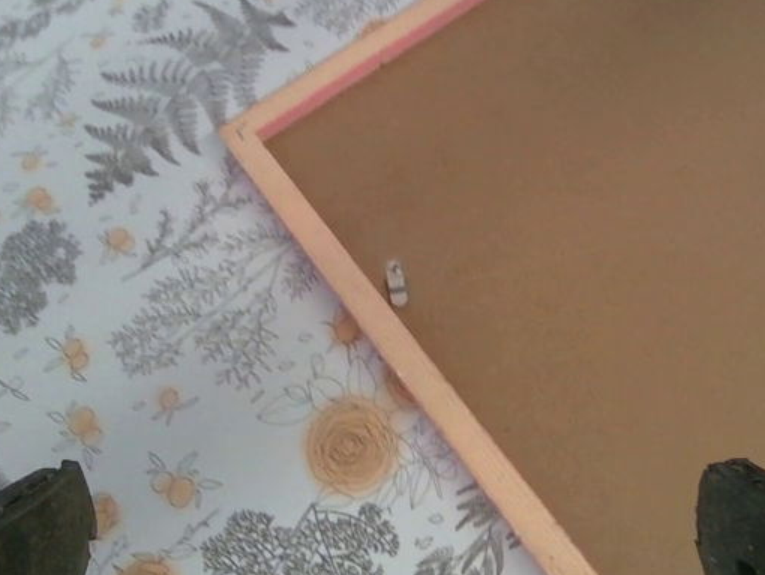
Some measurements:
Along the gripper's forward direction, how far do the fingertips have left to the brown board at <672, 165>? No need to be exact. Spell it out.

Twenty-three centimetres.

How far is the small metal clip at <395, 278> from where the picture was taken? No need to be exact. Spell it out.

Thirty centimetres.

